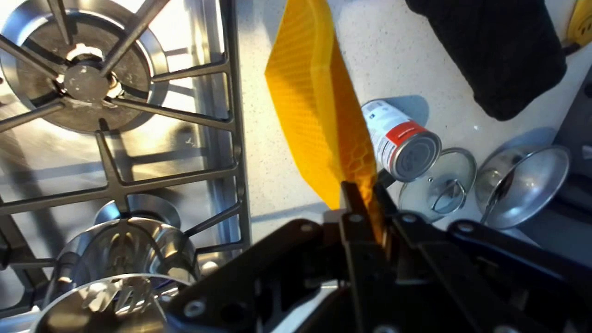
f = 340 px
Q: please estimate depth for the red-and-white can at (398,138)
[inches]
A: Approx. 16.7 in
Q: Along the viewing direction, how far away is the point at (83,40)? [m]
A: Approx. 0.327 m
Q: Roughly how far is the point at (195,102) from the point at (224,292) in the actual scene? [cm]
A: Approx. 37.0 cm
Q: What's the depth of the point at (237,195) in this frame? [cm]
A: Approx. 46.8 cm
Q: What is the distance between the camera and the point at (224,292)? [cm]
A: Approx. 8.9 cm
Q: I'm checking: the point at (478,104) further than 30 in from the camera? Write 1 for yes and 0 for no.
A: 0
